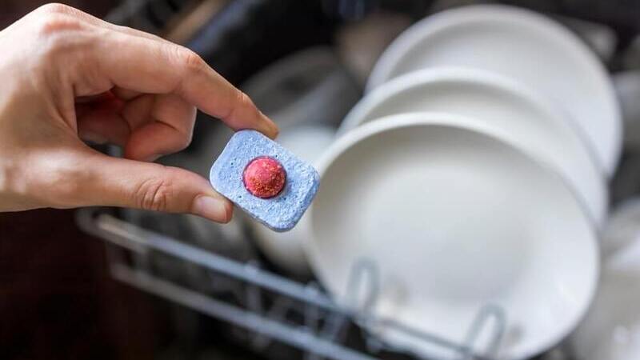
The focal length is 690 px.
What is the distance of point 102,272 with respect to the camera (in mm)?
795

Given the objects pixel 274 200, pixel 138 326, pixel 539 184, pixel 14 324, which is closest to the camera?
pixel 274 200

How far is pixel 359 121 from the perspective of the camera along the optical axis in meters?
0.64

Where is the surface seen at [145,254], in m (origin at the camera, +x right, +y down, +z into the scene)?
(-0.17, 0.07, 0.69)

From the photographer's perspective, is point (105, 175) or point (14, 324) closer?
point (105, 175)

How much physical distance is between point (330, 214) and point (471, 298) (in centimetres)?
15

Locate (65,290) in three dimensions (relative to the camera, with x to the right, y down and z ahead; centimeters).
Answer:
(-28, 12, 77)

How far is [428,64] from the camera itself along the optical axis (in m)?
0.75

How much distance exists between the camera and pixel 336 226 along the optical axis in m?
0.65

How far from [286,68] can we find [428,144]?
26cm

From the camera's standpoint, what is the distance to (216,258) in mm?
606

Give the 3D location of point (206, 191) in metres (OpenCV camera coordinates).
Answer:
(-0.06, 0.01, 0.39)

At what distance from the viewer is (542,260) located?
0.62 m

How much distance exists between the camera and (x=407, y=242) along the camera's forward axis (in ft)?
2.09

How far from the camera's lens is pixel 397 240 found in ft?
2.10

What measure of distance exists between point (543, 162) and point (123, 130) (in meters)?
0.33

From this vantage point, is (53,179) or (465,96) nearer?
(53,179)

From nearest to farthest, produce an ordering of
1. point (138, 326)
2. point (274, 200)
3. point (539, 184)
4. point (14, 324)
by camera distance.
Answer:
point (274, 200) → point (539, 184) → point (14, 324) → point (138, 326)

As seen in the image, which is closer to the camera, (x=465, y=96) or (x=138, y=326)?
(x=465, y=96)

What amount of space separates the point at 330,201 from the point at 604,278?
27cm

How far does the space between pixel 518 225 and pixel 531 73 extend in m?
0.22

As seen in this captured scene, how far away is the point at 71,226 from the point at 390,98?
0.36 meters

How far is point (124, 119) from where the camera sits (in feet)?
1.52
